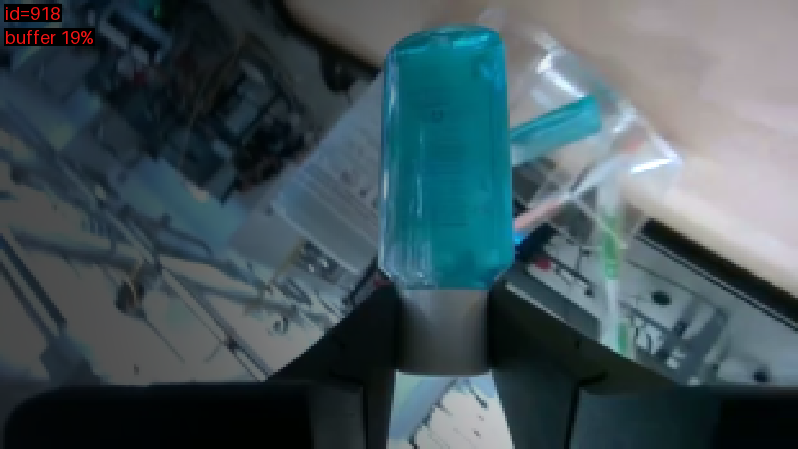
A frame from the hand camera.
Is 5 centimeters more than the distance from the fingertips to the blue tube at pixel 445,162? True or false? true
